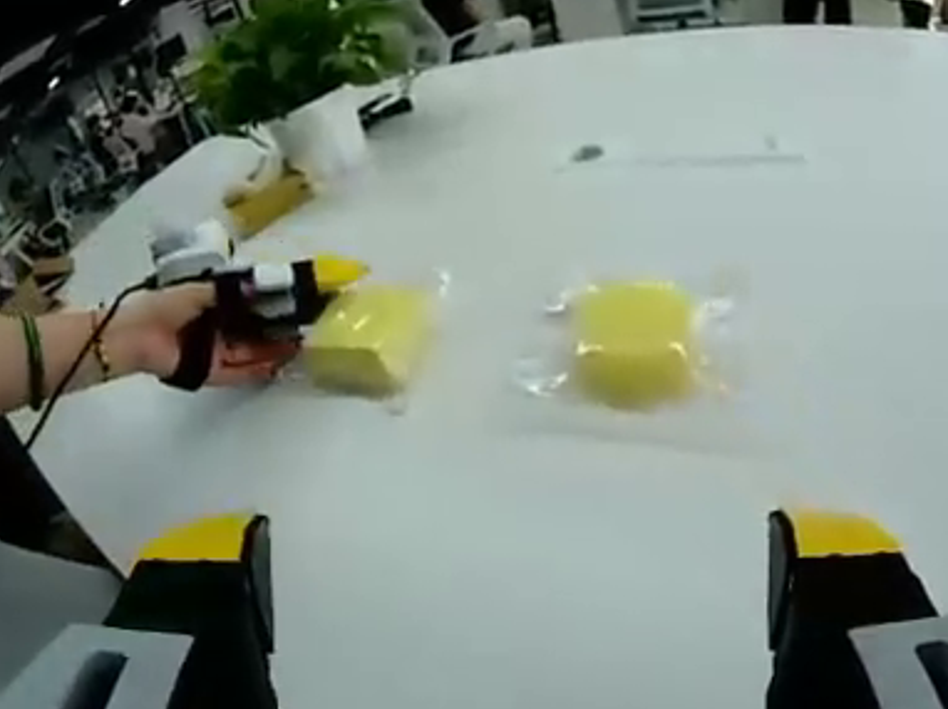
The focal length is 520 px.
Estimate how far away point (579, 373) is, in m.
0.346
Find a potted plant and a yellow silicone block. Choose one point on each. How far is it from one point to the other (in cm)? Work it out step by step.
Potted plant: pixel (304, 45), depth ≈ 66.9 cm
Yellow silicone block: pixel (634, 325), depth ≈ 31.5 cm
Offset across the image ≈ 54.9 cm
Depth offset = 66.9 - 31.5 = 35.4 cm
Distance = √(offset across the image² + depth offset²) = √(54.9² + 35.4²) = 65.3 cm
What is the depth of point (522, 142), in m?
0.683
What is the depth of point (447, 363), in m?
0.391
